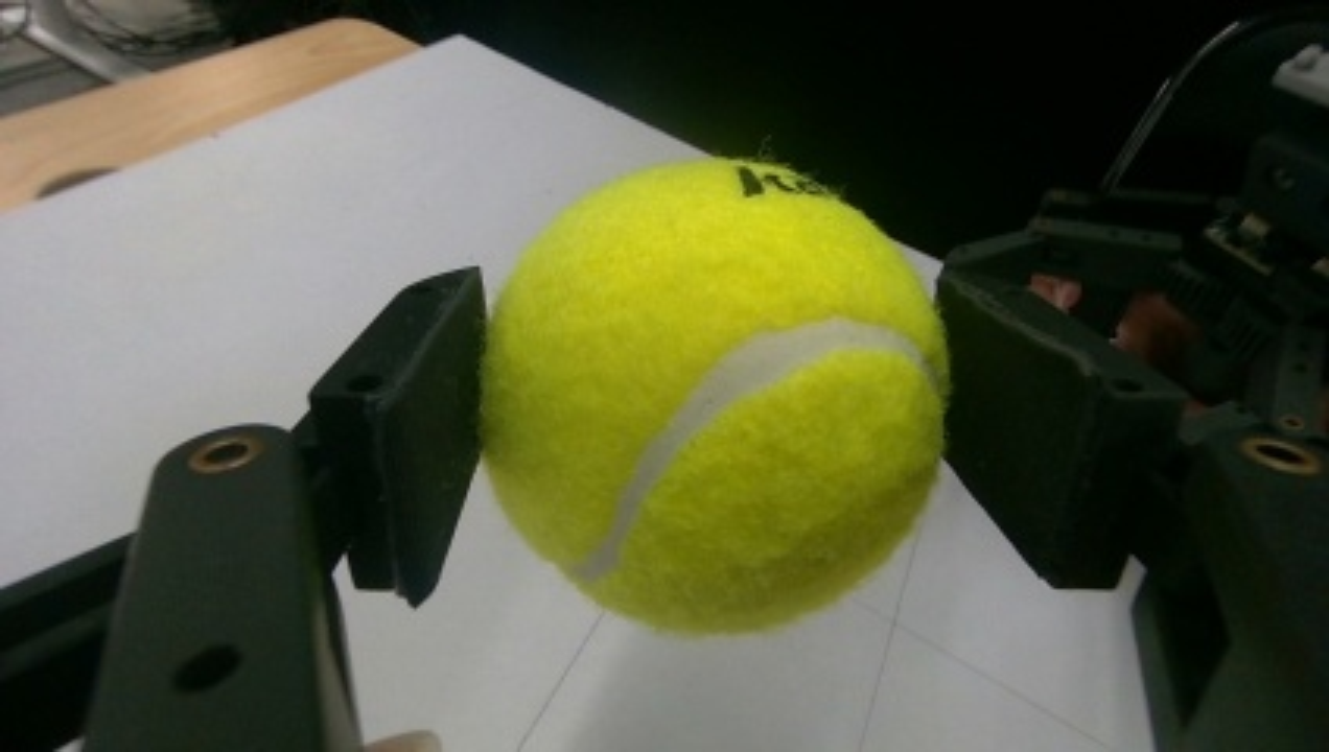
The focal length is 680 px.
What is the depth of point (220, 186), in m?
0.32
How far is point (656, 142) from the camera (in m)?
0.45
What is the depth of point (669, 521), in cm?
6.8
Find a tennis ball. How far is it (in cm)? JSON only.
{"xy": [713, 405], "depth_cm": 6.5}
